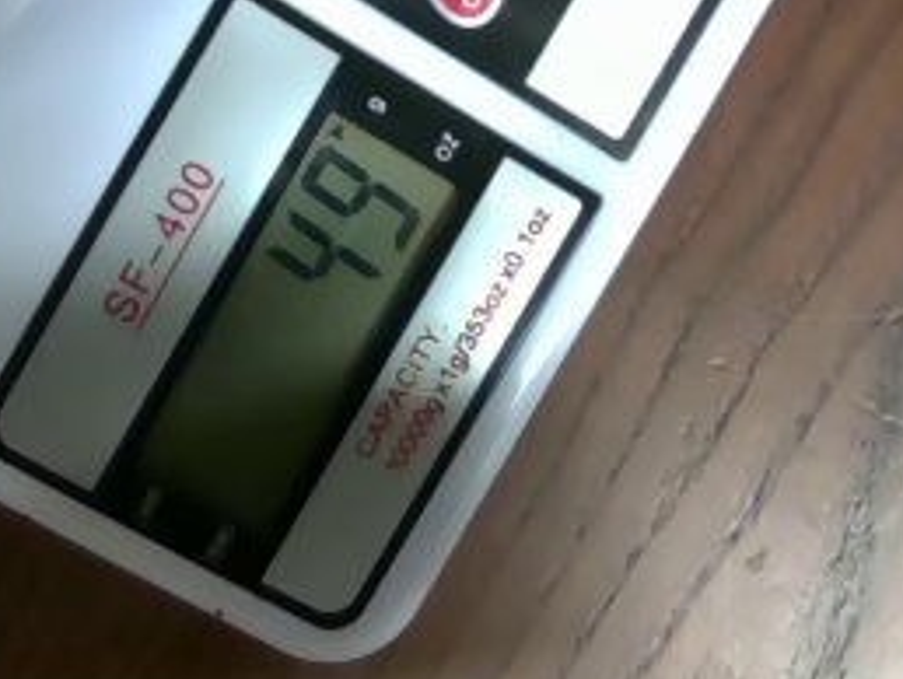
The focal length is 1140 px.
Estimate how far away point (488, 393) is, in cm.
15.2
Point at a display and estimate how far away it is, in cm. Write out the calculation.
Location: (264, 397)
Edges: (202, 505), (401, 152)
Span in pixels = sqrt((401 - 202)^2 + (505 - 152)^2) = 405 px
Actual span ≈ 5.3 cm
Distance from the camera = focal length * actual span / span in pixels = 1140 * 5.3 / 405 = 14.9 cm
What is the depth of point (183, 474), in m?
0.148
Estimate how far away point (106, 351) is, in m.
0.146
